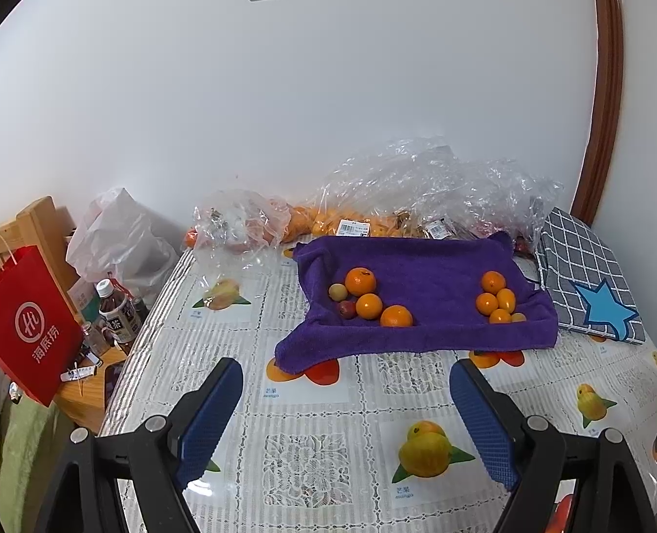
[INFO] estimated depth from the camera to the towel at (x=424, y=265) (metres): 0.488
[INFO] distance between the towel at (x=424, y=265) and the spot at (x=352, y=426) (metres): 0.307
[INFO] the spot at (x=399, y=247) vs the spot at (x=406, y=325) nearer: spot at (x=406, y=325)
